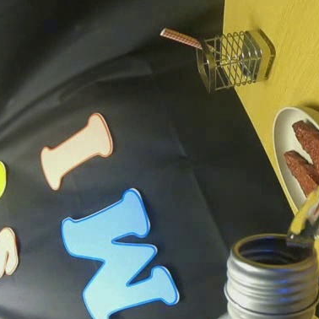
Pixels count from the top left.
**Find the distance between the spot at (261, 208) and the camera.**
577 millimetres or so.

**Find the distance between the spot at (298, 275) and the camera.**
66 millimetres or so.

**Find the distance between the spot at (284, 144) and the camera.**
387 millimetres or so.

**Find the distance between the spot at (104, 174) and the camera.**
768 millimetres or so.

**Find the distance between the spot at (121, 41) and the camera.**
831 millimetres or so.

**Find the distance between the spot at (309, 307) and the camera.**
66 millimetres or so.

